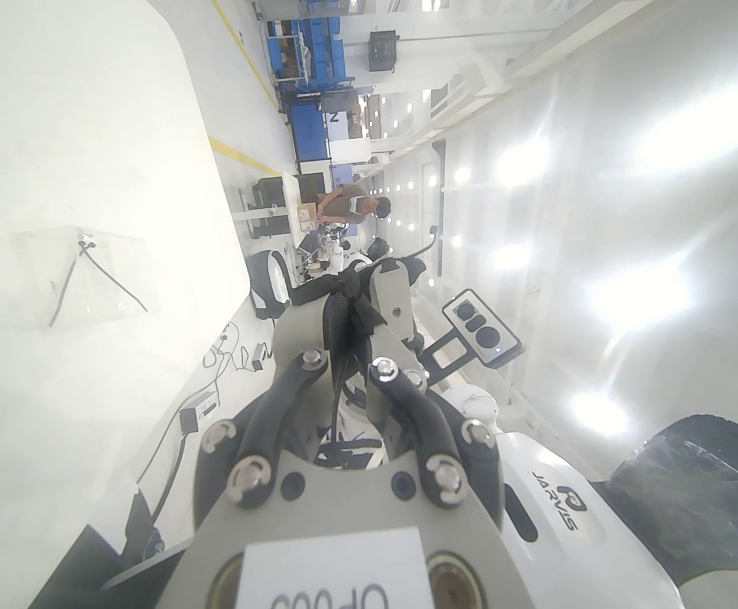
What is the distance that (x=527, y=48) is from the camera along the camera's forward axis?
443.2 centimetres

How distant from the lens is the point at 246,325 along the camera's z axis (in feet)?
7.895

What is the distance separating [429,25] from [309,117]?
2.742m

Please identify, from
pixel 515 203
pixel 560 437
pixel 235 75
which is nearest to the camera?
pixel 235 75

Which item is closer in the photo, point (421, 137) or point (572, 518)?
point (572, 518)

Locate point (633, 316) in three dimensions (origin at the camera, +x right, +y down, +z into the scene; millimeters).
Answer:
(3330, 162, 3079)

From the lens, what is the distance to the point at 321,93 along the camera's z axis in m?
5.424

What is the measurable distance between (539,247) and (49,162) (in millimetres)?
5017

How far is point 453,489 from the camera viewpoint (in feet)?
0.192

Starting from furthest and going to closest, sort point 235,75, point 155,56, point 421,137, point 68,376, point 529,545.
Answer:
point 421,137
point 235,75
point 155,56
point 529,545
point 68,376

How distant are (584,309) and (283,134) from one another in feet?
20.722

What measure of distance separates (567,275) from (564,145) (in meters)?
1.848

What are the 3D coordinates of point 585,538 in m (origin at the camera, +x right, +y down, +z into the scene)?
(0.287, 0.293, 0.320)

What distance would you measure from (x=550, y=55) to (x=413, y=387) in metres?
5.952

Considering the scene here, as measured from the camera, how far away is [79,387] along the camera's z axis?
0.857ft

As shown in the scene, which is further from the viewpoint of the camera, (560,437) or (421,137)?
(421,137)

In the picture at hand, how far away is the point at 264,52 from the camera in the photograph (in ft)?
15.350

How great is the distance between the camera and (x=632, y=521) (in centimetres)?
40.2

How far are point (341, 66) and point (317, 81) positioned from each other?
0.525 meters

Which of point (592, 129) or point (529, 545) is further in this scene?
point (592, 129)

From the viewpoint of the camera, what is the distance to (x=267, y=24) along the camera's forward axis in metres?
4.597

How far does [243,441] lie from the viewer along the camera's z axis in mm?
69

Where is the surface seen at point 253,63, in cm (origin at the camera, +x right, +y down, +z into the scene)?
(-152.8, -359.9, 386.8)
